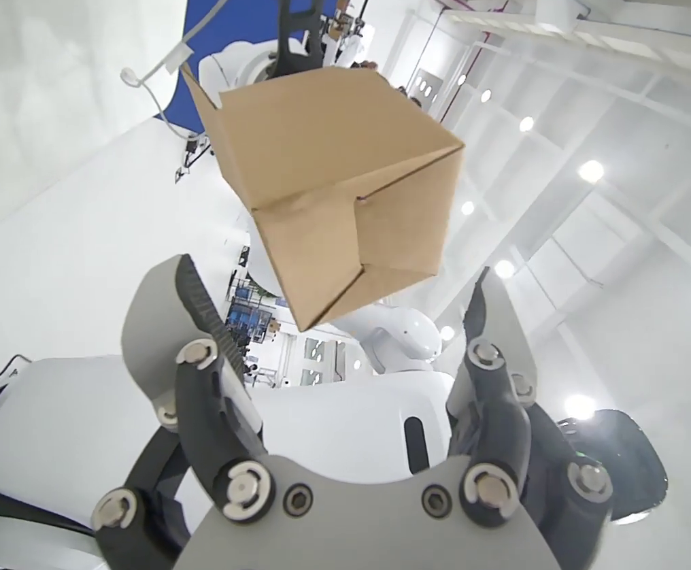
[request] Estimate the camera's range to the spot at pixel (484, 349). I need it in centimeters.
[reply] 8.7
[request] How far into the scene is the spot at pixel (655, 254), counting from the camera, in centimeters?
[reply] 302.6
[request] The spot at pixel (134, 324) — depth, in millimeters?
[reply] 86
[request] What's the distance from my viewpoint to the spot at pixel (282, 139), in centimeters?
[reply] 13.3
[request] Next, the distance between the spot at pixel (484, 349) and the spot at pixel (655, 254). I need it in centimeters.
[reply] 433.1
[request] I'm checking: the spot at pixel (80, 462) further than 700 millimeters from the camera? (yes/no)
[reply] no
